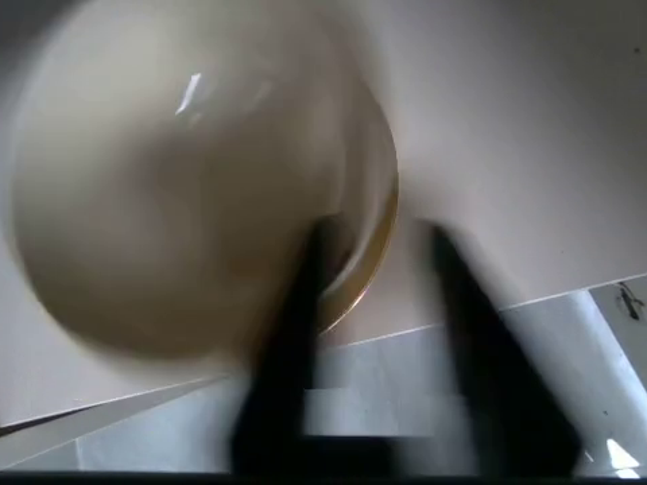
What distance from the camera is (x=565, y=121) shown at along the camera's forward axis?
17.7 centimetres

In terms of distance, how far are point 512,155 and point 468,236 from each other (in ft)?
0.129

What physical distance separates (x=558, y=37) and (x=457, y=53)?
0.041m

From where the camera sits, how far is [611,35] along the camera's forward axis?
17.1 cm

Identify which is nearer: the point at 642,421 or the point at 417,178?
the point at 417,178

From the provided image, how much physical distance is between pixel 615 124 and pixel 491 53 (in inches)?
2.31

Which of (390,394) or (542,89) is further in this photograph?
(390,394)

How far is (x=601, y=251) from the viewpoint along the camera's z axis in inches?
6.89

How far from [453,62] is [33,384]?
0.291 m

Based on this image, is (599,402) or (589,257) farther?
(599,402)

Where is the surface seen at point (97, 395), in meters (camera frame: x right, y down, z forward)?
(-0.128, 0.087, 0.256)

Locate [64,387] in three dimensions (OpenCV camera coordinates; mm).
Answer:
(-150, 84, 261)

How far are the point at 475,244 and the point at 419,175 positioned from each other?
39 mm

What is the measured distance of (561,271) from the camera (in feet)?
0.591

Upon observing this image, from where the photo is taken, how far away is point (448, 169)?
0.191m

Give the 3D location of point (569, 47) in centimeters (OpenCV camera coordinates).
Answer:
(10.2, -8.1, 17.5)

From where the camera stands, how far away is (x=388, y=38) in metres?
0.194

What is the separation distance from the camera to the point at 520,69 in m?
0.181

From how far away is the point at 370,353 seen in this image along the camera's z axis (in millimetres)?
624

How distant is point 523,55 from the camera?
0.180 m

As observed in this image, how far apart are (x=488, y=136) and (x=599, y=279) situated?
7.5 centimetres
